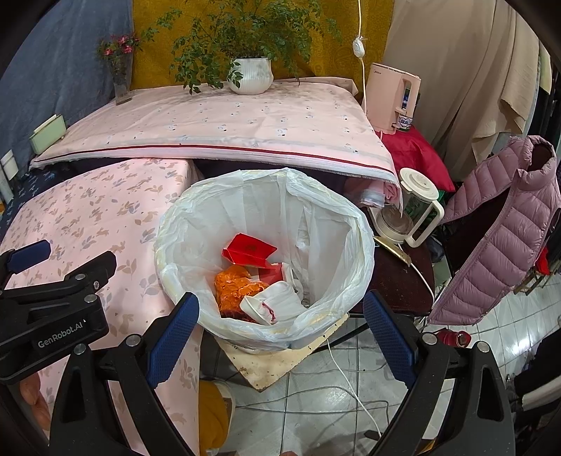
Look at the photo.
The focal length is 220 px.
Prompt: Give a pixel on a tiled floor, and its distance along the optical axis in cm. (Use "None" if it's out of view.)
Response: (340,381), 74.0 cm

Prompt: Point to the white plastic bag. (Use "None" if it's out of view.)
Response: (336,224)

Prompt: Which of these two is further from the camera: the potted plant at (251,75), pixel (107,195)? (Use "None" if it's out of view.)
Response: the potted plant at (251,75)

